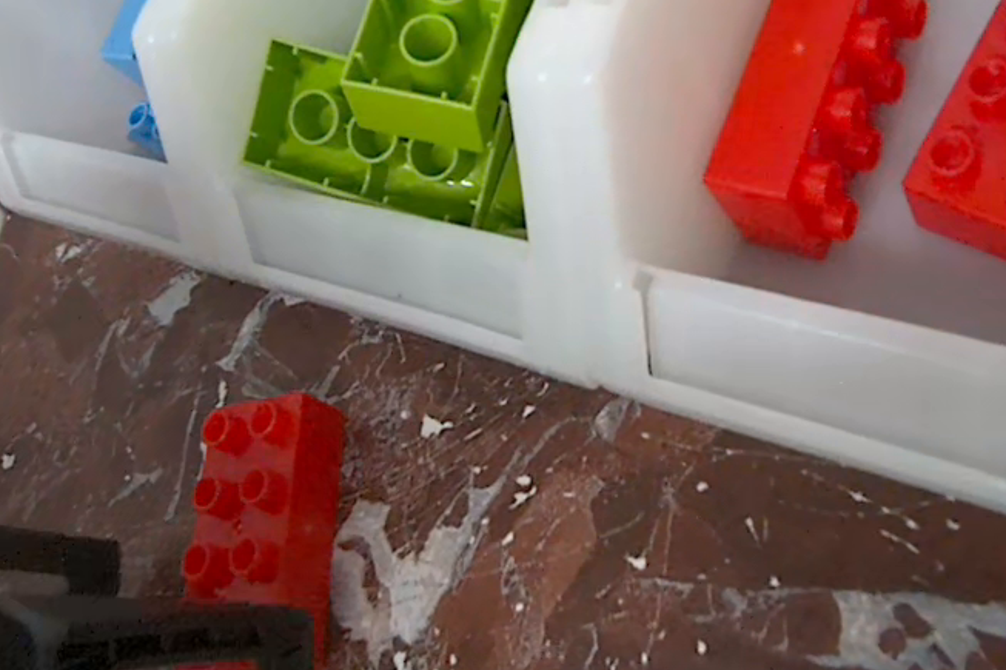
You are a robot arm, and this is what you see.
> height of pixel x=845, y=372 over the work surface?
approximately 41 millimeters
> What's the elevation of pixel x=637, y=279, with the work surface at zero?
approximately 49 millimeters
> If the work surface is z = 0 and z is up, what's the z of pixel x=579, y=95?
approximately 77 millimeters
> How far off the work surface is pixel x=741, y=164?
approximately 35 millimeters
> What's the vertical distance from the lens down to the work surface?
approximately 215 millimeters
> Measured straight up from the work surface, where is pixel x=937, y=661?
approximately 0 millimeters
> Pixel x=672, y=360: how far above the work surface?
approximately 38 millimeters
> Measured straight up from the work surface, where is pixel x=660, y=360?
approximately 38 millimeters
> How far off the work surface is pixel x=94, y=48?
approximately 33 millimeters
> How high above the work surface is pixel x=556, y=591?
approximately 0 millimeters
